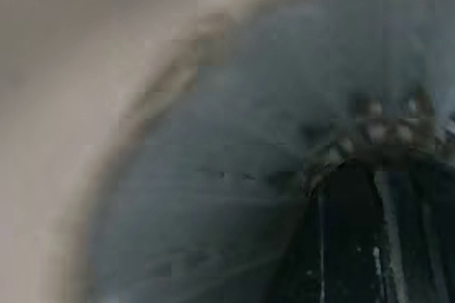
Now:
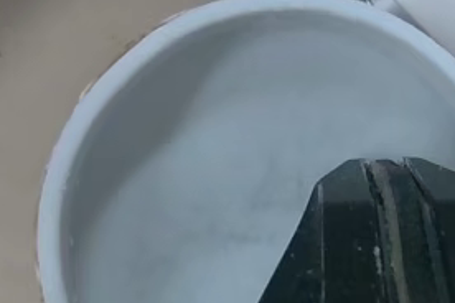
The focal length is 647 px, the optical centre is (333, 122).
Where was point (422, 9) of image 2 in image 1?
moved
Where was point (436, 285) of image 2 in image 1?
on the gripper
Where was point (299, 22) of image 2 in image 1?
moved
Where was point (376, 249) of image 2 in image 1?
on the gripper
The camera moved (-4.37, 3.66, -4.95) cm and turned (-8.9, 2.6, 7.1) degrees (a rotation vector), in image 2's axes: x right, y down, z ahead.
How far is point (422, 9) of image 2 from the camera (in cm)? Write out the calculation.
Same point in image 1: it moved, so can't triangulate
Depth ≈ 10.4 cm
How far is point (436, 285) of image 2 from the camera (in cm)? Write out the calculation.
Same point in image 1: it moves with the camera, so can't triangulate
Depth ≈ 6.5 cm
